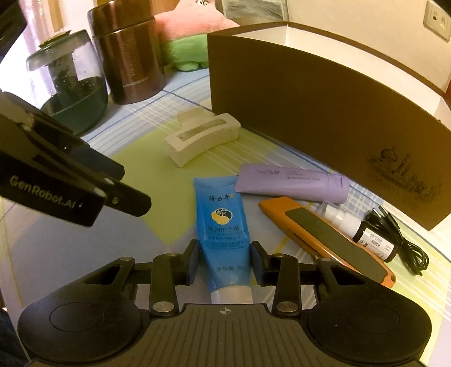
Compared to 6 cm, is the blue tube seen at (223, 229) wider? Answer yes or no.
No
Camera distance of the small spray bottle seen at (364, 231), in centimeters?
15 cm
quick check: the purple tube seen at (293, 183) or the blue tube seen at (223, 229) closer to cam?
The blue tube
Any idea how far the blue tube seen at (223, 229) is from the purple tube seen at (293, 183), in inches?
3 in
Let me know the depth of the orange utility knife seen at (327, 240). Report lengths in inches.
6 in
